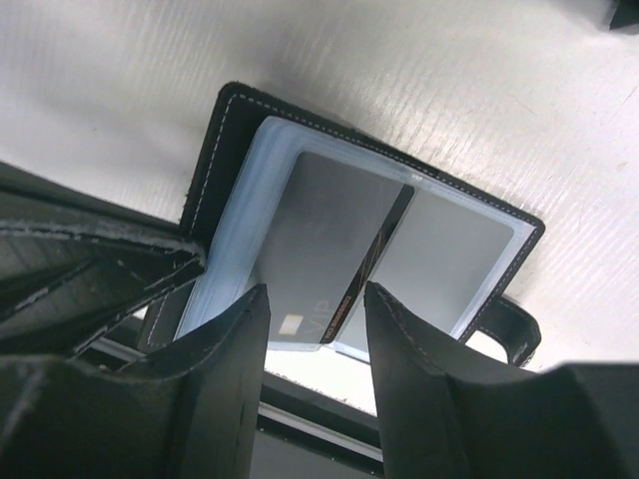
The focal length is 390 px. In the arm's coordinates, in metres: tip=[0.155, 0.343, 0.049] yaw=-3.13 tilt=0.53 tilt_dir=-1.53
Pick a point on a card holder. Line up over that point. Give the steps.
Card holder: pixel (245, 110)
Going straight down, the gripper lands at: (320, 270)
Offset right in the picture: about -0.021 m
Offset up in the picture: about 0.064 m
Picture right, in the arm's axes = (cos(yaw), sin(yaw)) = (cos(-3.13), sin(-3.13)) = (-1.000, -0.012)
Picture up, in the arm's axes = (-sin(yaw), cos(yaw)) = (0.012, -1.000)
Move = offset right * picture right + offset up * picture up = -0.021 * (-1.000, -0.012) + 0.064 * (0.012, -1.000) = (0.022, -0.064) m
Target = tip + move = (0.155, 0.343) + (0.022, -0.064) = (0.177, 0.279) m
Distance to move = sqrt(0.022^2 + (-0.064)^2) = 0.068 m
Lined up before the move (within 0.02 m)? 0.068 >= 0.02, so no
